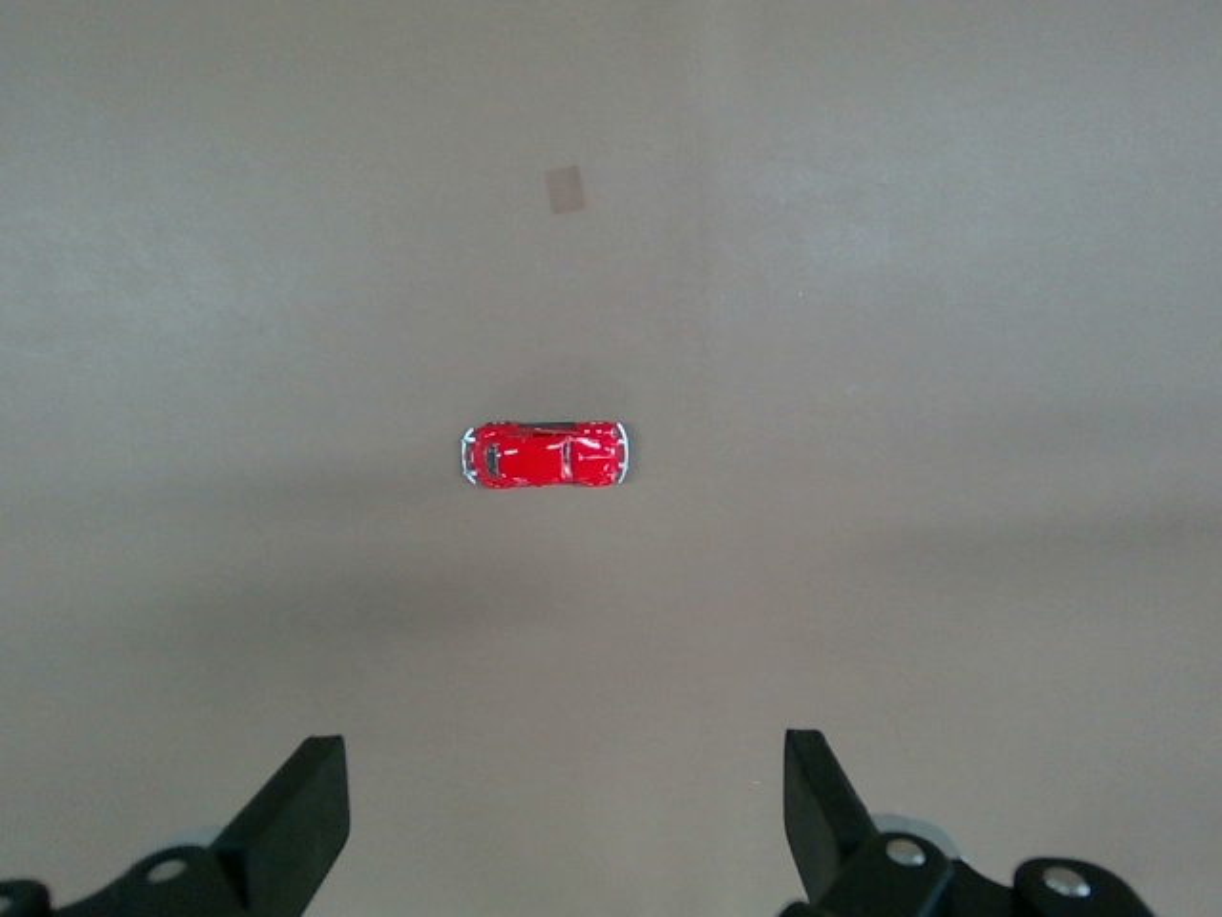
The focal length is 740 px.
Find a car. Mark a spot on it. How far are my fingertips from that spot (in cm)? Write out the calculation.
Where the fingertips would meet: pixel (570, 746), depth ≈ 16.4 cm
Car: pixel (506, 453), depth ≈ 51.1 cm
Ahead = object depth - fingertip depth = 51.1 - 16.4 = 34.7 cm
Right of the fingertips ≈ -6.5 cm
Down from the fingertips ≈ -7.1 cm
Straight-line distance = √(ahead² + right² + down²) = √(34.7² + (-6.5)² + (-7.1)²) = 36.0 cm
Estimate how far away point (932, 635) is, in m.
0.57
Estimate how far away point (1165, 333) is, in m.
0.53
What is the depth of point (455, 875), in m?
0.60
